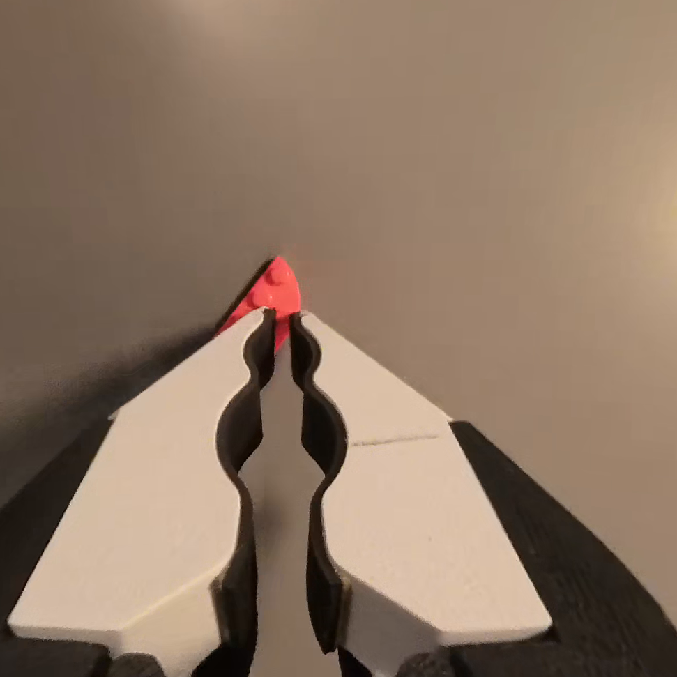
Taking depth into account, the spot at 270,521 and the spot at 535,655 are 105 mm apart.
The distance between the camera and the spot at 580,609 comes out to 68 mm.
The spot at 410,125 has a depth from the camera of 160 mm.
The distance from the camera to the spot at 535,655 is 62 mm.
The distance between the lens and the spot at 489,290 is 160 mm.
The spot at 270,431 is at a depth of 157 mm.
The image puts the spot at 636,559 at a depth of 160 mm.
